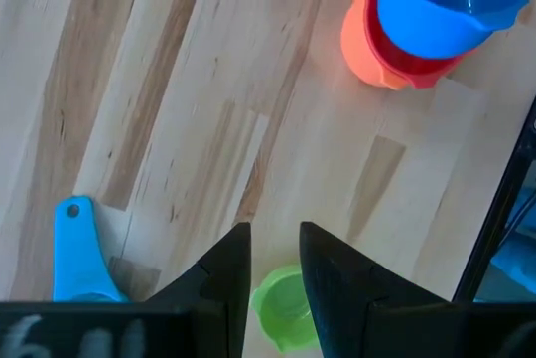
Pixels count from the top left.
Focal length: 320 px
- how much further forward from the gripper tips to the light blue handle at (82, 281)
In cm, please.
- 10.4 cm from the fingertips.
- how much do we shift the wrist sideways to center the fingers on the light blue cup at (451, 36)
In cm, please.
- Close to 9.7 cm to the right.
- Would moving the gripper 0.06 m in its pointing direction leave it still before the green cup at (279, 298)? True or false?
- true
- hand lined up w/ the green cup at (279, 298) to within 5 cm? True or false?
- false
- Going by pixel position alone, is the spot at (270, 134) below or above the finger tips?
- The spot at (270, 134) appears above the finger tips in the frame.
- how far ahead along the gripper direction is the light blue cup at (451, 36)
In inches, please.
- That'd be 3.5 in.
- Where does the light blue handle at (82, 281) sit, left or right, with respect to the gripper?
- Hmm, left.
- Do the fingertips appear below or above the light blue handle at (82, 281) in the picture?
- The fingertips appear above the light blue handle at (82, 281) in the picture.
